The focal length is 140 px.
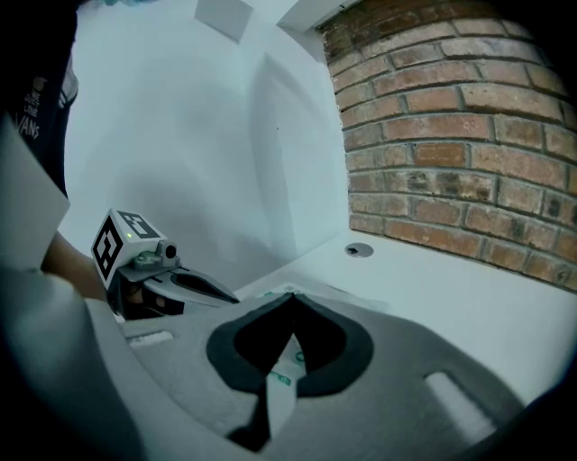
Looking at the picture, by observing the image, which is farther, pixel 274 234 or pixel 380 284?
pixel 274 234

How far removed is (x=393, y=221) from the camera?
298 mm

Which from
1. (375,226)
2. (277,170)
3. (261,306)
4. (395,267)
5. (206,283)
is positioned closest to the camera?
(261,306)

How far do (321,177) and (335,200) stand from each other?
0.081 m

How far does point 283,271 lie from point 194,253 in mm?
279

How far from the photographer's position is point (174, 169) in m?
0.273

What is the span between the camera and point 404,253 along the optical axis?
253mm

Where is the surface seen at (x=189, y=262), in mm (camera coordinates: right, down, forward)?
(-304, 105, 349)

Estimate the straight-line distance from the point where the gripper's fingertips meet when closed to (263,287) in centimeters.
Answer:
16.0

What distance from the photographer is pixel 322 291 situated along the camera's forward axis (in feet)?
0.710

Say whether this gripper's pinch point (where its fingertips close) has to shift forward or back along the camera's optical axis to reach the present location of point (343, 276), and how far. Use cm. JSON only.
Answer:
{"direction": "forward", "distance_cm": 13.1}

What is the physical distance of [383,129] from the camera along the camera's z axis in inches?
9.41

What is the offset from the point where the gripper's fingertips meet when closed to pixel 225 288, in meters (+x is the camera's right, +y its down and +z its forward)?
(-0.078, 0.027, 0.053)

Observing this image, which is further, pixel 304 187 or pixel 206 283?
pixel 304 187

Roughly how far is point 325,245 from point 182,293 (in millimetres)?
321

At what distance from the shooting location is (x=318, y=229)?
0.364m

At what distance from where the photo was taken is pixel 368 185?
1.067 feet

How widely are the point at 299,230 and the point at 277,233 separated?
0.092 metres

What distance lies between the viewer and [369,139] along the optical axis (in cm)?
27.7

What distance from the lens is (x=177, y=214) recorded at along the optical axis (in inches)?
11.94

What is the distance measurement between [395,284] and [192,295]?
290 millimetres

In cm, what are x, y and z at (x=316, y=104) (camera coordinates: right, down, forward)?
(6.7, -31.7, 27.7)

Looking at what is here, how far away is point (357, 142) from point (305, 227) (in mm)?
267

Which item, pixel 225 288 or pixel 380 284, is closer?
pixel 225 288

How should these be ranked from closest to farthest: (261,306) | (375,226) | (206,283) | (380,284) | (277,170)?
(261,306) < (206,283) < (380,284) < (277,170) < (375,226)

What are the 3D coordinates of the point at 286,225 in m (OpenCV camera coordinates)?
(-0.011, -0.006, 0.343)

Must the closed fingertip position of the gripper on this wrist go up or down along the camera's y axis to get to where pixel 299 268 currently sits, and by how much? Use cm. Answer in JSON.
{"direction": "down", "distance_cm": 3.5}
